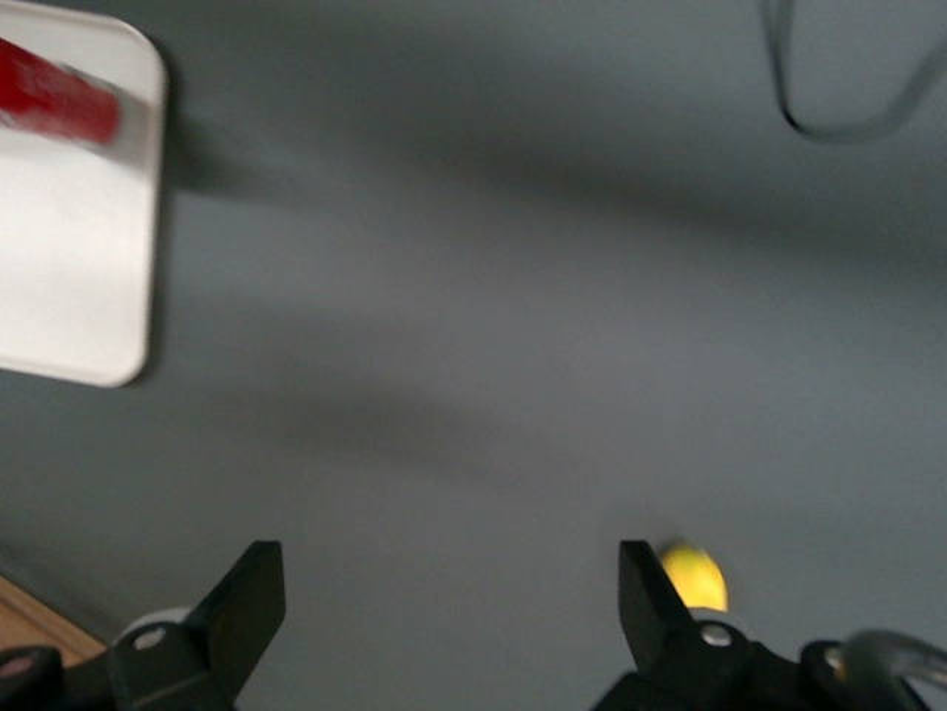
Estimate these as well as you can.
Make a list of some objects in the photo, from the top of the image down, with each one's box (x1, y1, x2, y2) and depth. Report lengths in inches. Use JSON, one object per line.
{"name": "white tray", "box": [0, 0, 166, 387], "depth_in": 17.1}
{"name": "red can", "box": [0, 39, 120, 144], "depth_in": 13.5}
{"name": "yellow object", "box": [661, 544, 728, 612], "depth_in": 16.7}

